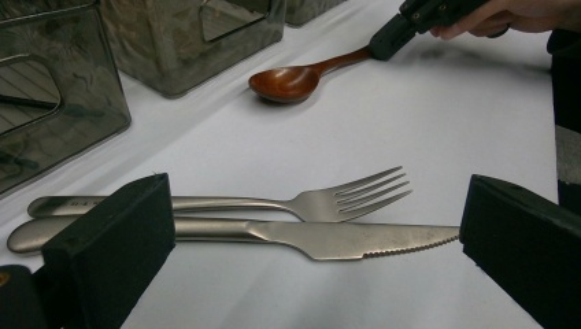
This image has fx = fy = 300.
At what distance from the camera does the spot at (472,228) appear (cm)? 7.8 cm
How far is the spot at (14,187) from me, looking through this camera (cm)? 15.4 cm
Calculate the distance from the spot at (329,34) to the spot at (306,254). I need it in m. 0.262 m
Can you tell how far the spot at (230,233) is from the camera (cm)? 15.0 cm
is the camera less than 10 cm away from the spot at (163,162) no
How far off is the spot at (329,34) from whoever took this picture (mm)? 328 mm
